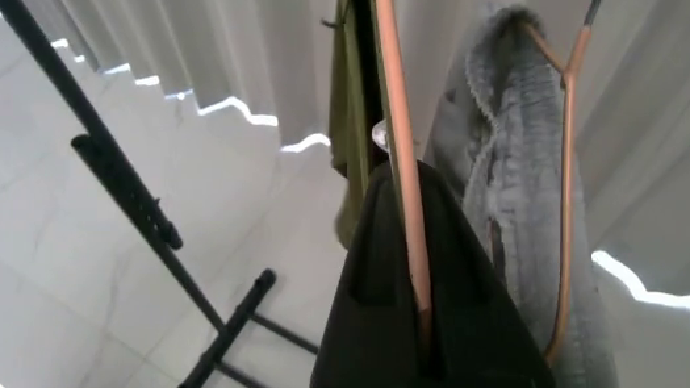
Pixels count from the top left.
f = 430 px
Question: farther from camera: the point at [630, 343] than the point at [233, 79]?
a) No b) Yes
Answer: a) No

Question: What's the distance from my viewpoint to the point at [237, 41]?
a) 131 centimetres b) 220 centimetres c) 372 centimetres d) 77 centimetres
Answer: a) 131 centimetres

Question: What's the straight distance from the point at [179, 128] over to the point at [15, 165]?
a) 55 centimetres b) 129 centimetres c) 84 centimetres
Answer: a) 55 centimetres

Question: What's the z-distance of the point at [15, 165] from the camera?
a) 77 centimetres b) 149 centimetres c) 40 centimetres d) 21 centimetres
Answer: b) 149 centimetres

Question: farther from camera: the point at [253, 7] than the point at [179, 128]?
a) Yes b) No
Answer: b) No

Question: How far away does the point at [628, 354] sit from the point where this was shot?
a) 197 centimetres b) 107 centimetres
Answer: b) 107 centimetres

